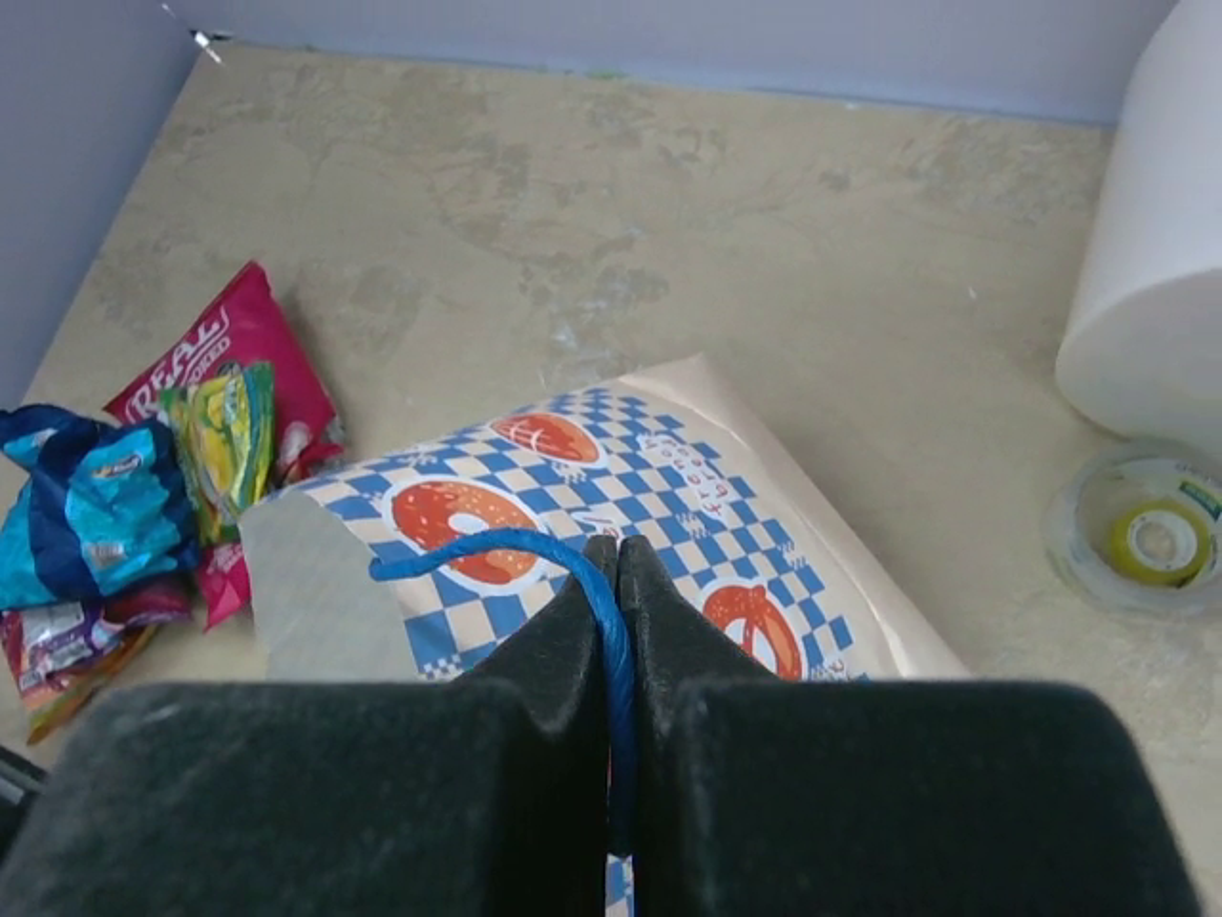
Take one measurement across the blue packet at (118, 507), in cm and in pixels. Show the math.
Actual size ≈ 12.8 cm
Endpoints: (14, 507), (191, 507)
Size in pixels = 191 − 14 = 177 px
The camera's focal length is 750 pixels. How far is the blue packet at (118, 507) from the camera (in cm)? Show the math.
Distance from the camera = focal length × actual size ÷ size in pixels = 750 × 12.8 ÷ 177 = 54.2 cm
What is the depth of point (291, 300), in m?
0.674
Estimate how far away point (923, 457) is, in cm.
49.8
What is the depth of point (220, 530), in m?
0.569
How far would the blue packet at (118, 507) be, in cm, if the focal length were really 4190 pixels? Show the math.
Distance from the camera = focal length × actual size ÷ size in pixels = 4190 × 12.8 ÷ 177 = 303.0 cm
